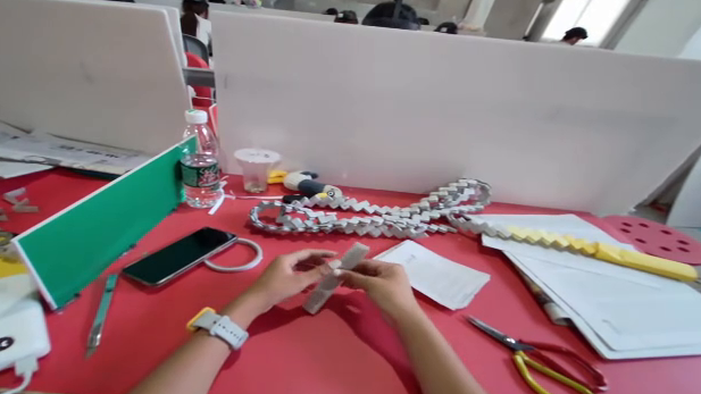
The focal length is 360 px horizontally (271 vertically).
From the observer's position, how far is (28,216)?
1.673 feet

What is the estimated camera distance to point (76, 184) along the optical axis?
0.60 metres

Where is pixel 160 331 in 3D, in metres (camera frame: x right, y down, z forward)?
(-0.225, 0.211, 0.386)

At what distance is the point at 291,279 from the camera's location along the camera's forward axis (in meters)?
0.40

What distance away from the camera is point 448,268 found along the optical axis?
0.56 meters

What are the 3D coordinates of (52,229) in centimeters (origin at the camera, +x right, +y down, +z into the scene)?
(-31.5, 4.5, 33.8)

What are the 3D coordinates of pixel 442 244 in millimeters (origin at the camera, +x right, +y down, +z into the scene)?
(157, 111, 639)

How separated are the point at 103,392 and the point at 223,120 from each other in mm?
605

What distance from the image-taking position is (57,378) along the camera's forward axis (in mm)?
312

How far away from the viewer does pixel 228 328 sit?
342 mm

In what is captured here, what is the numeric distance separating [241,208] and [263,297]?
314 millimetres

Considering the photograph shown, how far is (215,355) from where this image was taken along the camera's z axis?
32.4 cm

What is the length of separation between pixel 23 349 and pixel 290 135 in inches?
23.30

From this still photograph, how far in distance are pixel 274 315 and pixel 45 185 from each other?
530 millimetres

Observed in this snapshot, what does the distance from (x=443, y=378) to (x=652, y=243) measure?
1.33 m

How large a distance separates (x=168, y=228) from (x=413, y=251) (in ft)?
1.33

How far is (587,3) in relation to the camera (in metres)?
4.90

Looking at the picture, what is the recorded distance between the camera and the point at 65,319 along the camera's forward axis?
370 mm
